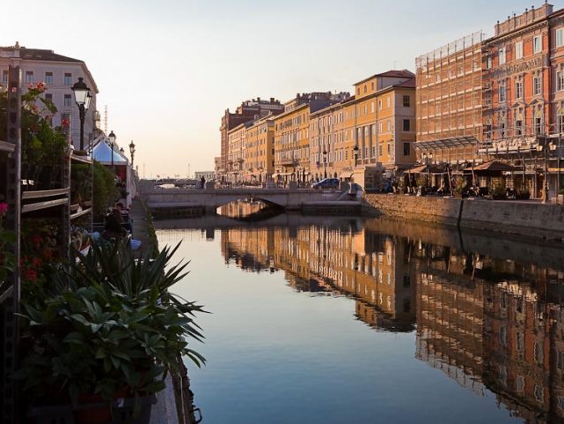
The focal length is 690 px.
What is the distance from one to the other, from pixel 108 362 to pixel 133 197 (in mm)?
44593

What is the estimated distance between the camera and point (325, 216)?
58540 mm

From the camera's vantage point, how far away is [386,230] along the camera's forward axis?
1632 inches

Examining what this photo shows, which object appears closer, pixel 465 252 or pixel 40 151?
pixel 40 151

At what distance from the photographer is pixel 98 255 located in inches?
253

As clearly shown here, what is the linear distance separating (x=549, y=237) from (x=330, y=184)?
4431 cm

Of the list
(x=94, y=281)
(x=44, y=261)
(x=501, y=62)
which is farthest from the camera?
(x=501, y=62)

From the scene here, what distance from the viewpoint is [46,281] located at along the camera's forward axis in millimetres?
6215

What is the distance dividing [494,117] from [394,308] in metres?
40.9

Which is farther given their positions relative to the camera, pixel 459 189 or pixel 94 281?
pixel 459 189

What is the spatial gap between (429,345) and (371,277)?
9497 mm

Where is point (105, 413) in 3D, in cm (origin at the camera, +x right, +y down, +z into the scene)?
(-116, 132, 460)

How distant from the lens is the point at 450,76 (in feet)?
202

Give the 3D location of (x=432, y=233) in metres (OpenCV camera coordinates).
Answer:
(8.58, 1.21, 38.65)

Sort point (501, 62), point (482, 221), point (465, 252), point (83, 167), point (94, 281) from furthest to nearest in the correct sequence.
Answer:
point (501, 62), point (482, 221), point (465, 252), point (83, 167), point (94, 281)

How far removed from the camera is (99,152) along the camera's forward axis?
23.5 meters

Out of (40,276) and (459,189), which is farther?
(459,189)

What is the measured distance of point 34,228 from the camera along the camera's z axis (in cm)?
776

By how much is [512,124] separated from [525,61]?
4.87 m

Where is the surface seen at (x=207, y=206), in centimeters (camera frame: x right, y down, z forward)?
(-658, -47, 6125)

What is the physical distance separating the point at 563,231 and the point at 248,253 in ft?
46.5

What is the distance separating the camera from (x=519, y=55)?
1993 inches

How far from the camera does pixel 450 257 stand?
27.3 meters
